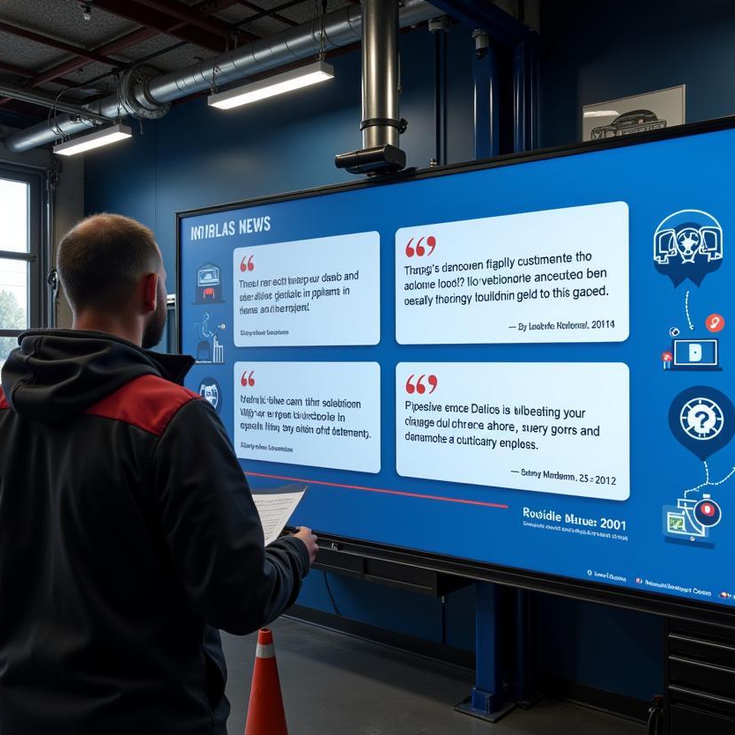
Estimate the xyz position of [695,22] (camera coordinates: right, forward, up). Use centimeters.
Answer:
(132, 311, 139)

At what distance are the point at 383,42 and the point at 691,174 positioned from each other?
1.54 metres

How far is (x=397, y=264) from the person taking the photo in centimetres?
287

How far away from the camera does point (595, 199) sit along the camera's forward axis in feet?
7.91

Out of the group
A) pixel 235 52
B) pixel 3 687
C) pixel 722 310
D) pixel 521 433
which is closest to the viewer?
pixel 3 687

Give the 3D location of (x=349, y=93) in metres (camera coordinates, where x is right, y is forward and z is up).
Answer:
(-0.10, 4.33, 1.53)

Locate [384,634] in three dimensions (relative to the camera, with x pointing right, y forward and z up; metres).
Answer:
(0.09, 4.02, -1.41)

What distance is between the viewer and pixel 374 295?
294 cm

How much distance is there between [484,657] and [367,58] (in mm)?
2574

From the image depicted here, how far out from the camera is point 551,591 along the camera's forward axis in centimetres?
245

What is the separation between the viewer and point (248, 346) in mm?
3360

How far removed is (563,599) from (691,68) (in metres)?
2.31

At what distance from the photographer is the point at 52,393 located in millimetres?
1163

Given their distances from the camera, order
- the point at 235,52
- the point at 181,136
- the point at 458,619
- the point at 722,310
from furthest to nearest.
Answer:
the point at 181,136, the point at 235,52, the point at 458,619, the point at 722,310

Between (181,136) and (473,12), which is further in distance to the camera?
(181,136)

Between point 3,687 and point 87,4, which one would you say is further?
point 87,4

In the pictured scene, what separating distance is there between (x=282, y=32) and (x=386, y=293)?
7.23 ft

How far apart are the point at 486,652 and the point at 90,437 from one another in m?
2.51

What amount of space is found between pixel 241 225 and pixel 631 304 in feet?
5.81

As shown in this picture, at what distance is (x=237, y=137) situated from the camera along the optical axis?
4.98 metres

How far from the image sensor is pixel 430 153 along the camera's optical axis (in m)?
3.92

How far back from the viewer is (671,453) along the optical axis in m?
2.25

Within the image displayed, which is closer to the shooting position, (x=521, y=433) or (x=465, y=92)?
(x=521, y=433)
